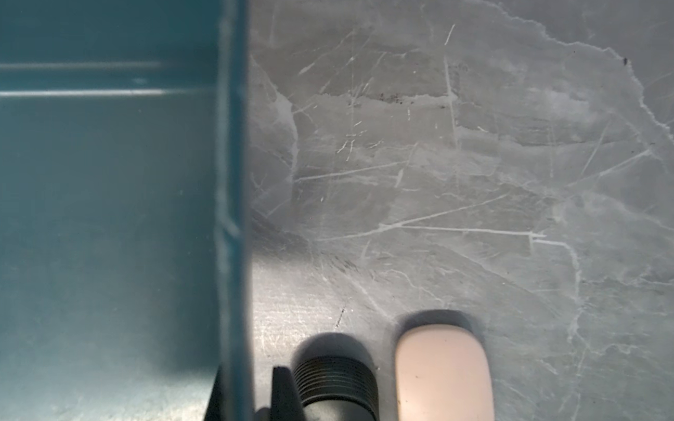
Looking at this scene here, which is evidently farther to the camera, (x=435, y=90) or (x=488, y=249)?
(x=488, y=249)

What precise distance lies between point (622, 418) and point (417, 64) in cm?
25.2

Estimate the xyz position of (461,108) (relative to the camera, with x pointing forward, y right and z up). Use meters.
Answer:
(0.227, 0.073, 0.059)

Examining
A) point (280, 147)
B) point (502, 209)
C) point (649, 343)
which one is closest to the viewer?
point (280, 147)

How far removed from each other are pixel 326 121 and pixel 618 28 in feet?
0.56

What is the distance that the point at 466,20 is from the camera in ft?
0.71

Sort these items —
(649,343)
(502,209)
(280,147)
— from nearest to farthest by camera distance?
1. (280,147)
2. (502,209)
3. (649,343)

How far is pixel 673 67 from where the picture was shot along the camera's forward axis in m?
0.23

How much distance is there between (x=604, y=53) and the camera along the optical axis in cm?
22.9

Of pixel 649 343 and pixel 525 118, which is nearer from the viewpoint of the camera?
pixel 525 118

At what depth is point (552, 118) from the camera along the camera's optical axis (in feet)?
0.77

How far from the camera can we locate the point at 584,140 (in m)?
0.24

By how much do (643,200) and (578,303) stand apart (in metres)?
0.07

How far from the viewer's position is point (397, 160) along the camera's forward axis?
9.02 inches

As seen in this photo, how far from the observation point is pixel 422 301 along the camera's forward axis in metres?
0.25

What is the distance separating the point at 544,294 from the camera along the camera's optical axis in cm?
25.3

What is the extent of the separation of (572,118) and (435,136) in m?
0.08

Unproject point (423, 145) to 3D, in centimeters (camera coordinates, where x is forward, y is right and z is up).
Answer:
(22.9, 5.1, 3.9)

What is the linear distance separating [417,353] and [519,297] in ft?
0.24

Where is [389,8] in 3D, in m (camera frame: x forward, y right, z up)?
(0.212, 0.030, 0.114)

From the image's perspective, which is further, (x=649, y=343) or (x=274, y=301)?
(x=649, y=343)

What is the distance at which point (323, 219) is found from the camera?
0.23 m

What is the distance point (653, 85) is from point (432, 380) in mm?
206
